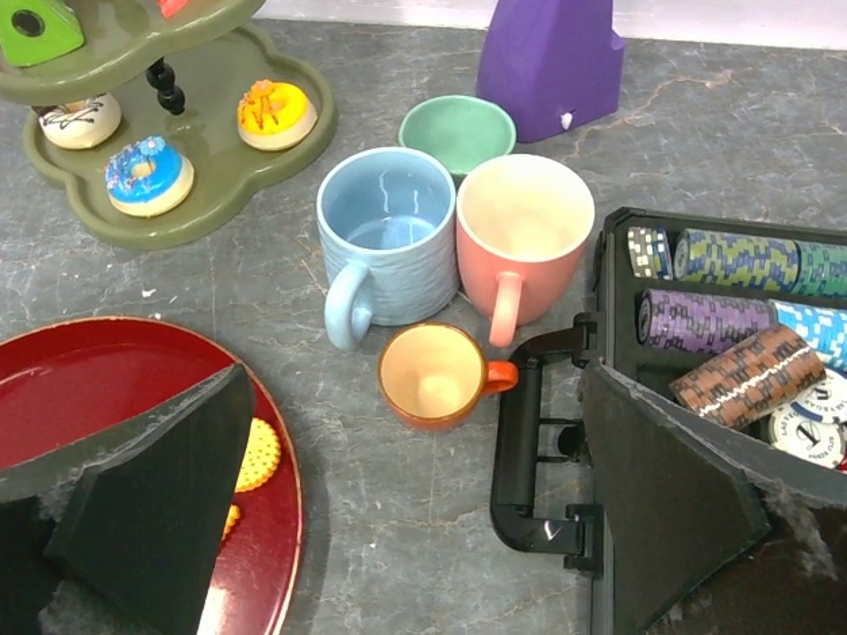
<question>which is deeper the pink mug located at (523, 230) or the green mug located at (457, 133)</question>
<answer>The green mug.</answer>
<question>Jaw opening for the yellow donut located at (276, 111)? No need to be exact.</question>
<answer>About 7 centimeters.</answer>
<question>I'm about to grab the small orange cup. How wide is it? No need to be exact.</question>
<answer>About 6 centimeters.</answer>
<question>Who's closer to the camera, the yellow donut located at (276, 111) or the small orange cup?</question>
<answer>The small orange cup.</answer>
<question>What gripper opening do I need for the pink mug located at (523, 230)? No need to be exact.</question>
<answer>About 8 centimeters.</answer>
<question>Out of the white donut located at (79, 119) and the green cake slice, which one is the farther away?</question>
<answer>The white donut.</answer>
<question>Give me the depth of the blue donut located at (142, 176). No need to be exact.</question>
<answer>About 47 centimeters.</answer>
